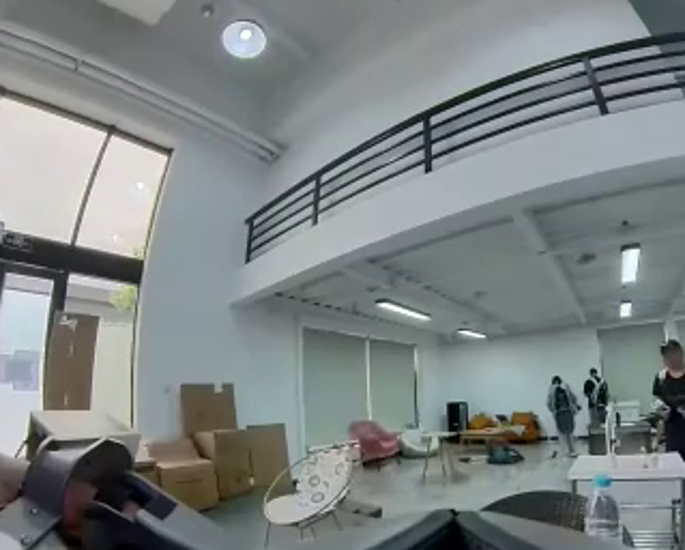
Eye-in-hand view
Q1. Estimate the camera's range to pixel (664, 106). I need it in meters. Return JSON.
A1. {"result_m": 1.323}

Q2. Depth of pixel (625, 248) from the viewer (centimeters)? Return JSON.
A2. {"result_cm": 220.2}

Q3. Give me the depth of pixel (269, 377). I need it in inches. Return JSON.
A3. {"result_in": 174.6}

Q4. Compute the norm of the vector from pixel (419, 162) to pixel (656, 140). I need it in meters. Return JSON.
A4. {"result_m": 1.851}

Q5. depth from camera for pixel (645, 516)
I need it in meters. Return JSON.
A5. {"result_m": 1.294}

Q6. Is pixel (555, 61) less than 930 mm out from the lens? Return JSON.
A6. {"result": false}

